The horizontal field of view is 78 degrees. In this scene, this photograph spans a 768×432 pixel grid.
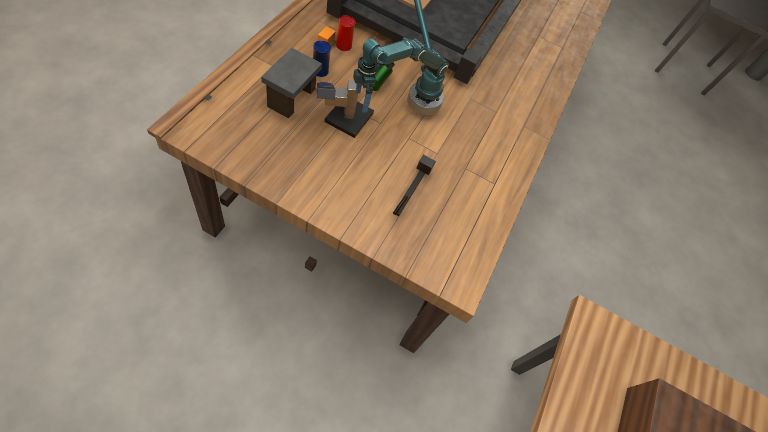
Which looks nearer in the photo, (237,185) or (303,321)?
(237,185)

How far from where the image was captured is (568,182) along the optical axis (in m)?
3.000

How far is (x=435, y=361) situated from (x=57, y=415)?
5.258 ft

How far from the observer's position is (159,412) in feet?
6.459

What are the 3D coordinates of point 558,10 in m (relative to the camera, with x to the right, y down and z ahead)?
(0.939, -1.106, 2.557)

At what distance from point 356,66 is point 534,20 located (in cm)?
105.4

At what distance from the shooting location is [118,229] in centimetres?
232.7

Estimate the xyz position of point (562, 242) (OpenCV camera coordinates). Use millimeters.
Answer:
(1038, 154, 2761)

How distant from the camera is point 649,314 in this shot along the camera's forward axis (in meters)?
2.622

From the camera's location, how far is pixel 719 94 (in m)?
3.738

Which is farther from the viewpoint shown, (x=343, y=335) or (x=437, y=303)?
(x=343, y=335)

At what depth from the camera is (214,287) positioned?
2.269 metres

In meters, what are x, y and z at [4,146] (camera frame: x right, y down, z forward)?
(-1.949, -0.357, 2.439)

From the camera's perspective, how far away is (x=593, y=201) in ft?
9.705

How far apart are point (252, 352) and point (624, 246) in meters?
2.180

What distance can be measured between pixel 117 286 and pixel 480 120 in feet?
5.933

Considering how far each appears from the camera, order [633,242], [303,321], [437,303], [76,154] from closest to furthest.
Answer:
[437,303] < [303,321] < [76,154] < [633,242]

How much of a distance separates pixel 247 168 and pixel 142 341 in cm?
99.7

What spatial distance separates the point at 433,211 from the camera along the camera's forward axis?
1.767 metres

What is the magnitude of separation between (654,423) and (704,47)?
3815mm

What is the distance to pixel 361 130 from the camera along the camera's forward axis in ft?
6.230

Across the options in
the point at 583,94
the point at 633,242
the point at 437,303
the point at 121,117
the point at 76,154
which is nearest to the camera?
the point at 437,303

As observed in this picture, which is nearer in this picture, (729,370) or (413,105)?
(413,105)
